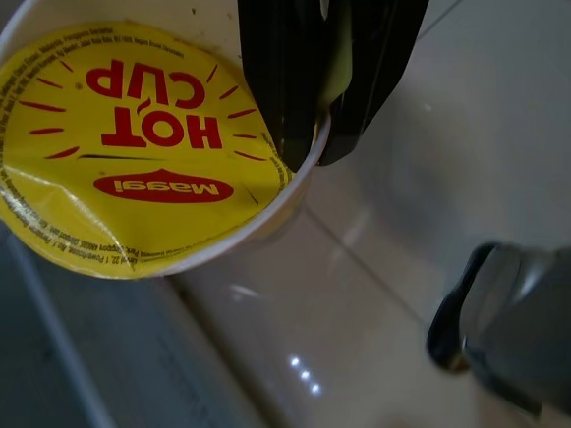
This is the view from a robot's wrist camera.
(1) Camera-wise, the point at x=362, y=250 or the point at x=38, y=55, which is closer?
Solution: point at x=38, y=55
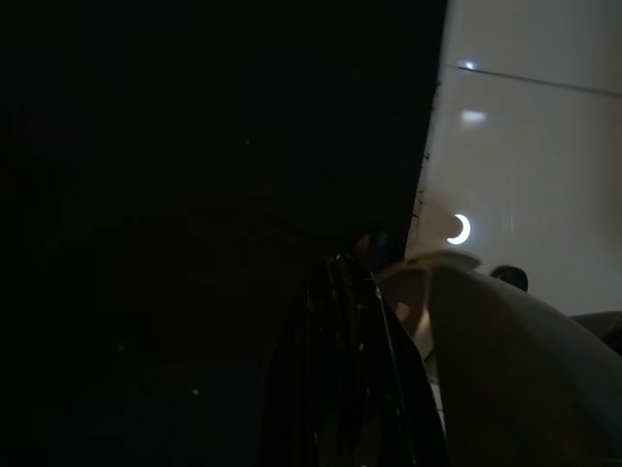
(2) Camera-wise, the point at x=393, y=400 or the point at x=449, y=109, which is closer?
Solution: point at x=393, y=400
